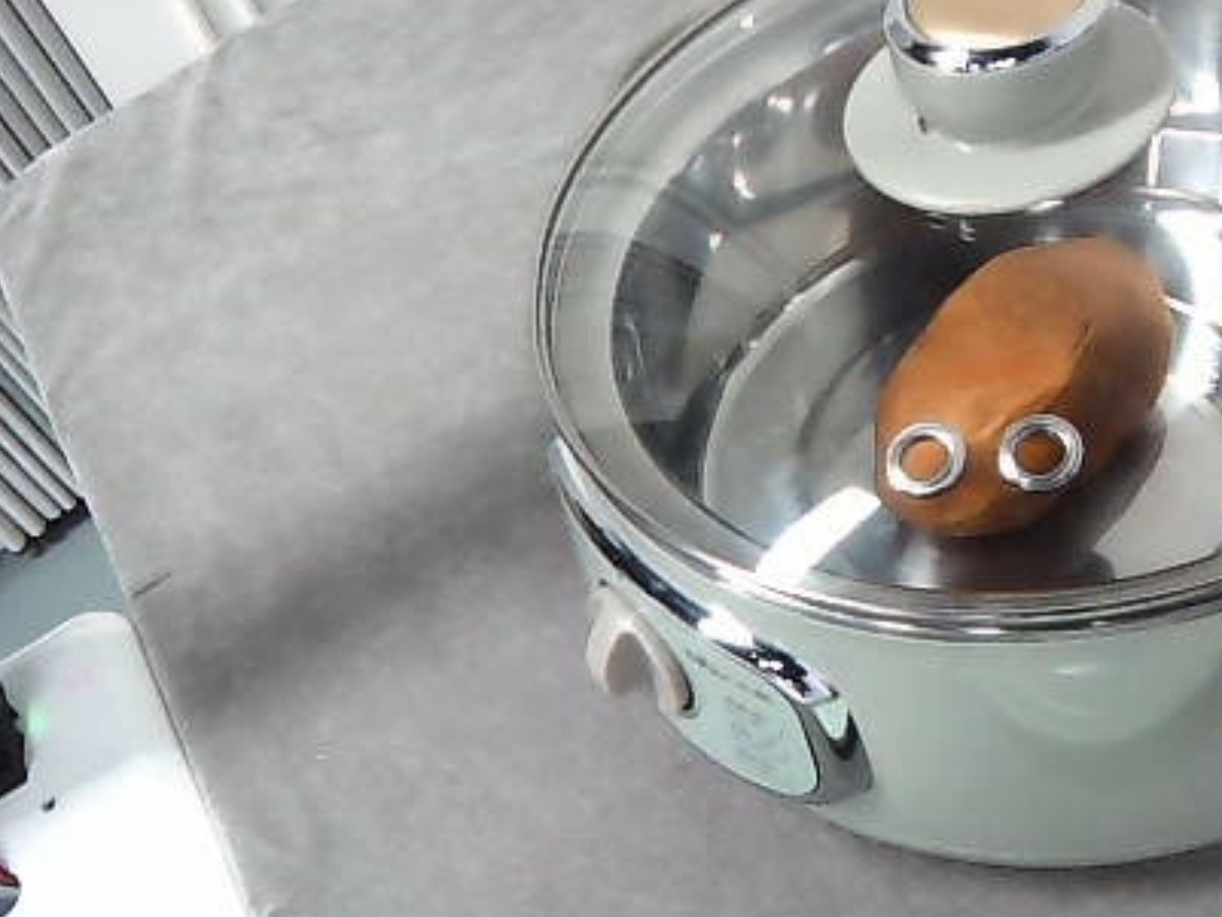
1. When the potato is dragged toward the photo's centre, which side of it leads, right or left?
Left
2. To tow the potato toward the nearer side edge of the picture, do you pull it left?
No
